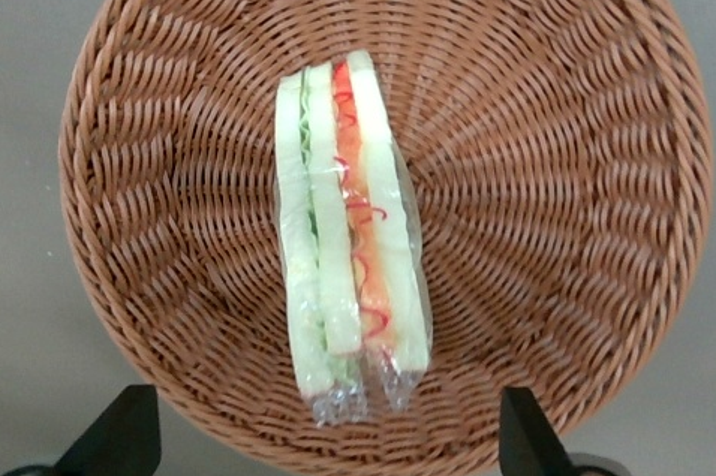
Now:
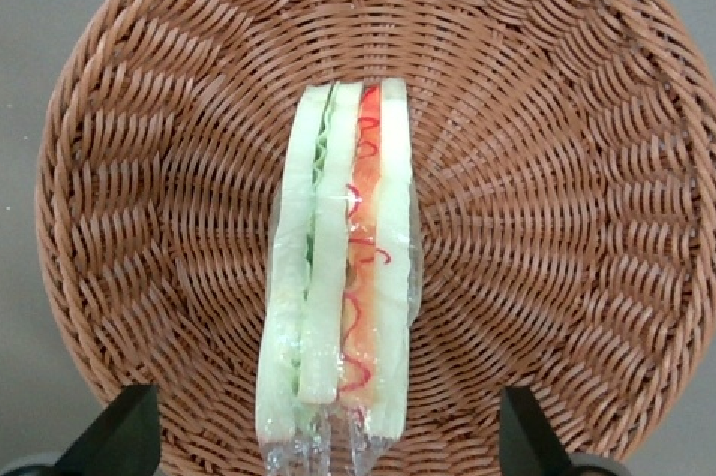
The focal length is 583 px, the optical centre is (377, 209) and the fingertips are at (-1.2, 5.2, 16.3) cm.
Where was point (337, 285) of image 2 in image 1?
[343, 247]
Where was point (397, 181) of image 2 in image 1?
[378, 143]
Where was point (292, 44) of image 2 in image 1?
[259, 42]
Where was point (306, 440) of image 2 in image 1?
[343, 387]
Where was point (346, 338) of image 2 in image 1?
[361, 291]
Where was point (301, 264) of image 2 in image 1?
[308, 236]
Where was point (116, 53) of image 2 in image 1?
[104, 90]
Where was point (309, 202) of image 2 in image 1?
[304, 181]
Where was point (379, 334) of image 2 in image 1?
[388, 281]
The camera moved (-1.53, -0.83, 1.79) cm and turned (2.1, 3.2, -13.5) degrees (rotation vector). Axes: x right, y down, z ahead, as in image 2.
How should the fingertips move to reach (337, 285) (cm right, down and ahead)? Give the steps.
Same point in image 1: (343, 247)
Lens distortion: small
Without the rotation = (343, 247) rotated by (-2.1, -3.2, 13.5) degrees = (300, 256)
Disparity in x = 300 - 337 = -37 px
Pixels from centre = 300 - 377 = -77 px
Depth = (focal length · move right - pixels from centre · move ahead) / disparity = (583 · (-1.53) - (-77) · 1.79) / (-37) = (-891.99 - (-137.83)) / (-37) = -754.16 / (-37) = 20.4 cm
Right of the camera = (x - centre x) · depth / focal length = (337 - 377) · 20.4 / 583 = -1.4 cm
Down from the camera = (y - centre y) · depth / focal length = (285 - 209) · 20.4 / 583 = 2.7 cm
Offset = (right, down, depth) - fingertips = (-1.4, 2.7, 20.4) - (-1.2, 5.2, 16.3) = (-0.2, -2.5, 4.1) cm
Is that point where the fingertips would close? no
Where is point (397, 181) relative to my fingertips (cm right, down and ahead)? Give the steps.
Same point in image 1: (378, 143)
Lens distortion: small
Without the rotation = (378, 143) rotated by (-2.1, -3.2, 13.5) degrees = (359, 163)
Disparity in x = 359 - 397 = -38 px
Pixels from centre = 359 - 377 = -18 px
Depth = (focal length · move right - pixels from centre · move ahead) / disparity = (583 · (-1.53) - (-18) · 1.79) / (-38) = (-891.99 - (-32.22)) / (-38) = -859.77 / (-38) = 22.6 cm
Right of the camera = (x - centre x) · depth / focal length = (397 - 377) · 22.6 / 583 = 0.8 cm
Down from the camera = (y - centre y) · depth / focal length = (181 - 209) · 22.6 / 583 = -1.1 cm
Offset = (right, down, depth) - fingertips = (0.8, -1.1, 22.6) - (-1.2, 5.2, 16.3) = (2.0, -6.3, 6.3) cm
Is that point where the fingertips would close? no
